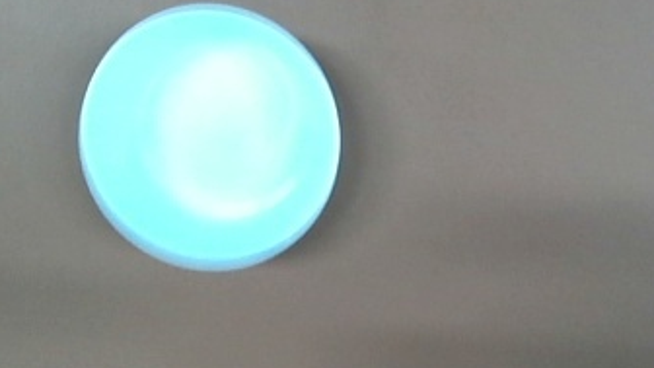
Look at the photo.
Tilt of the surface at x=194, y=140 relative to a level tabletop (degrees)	6
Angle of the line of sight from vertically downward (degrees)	9
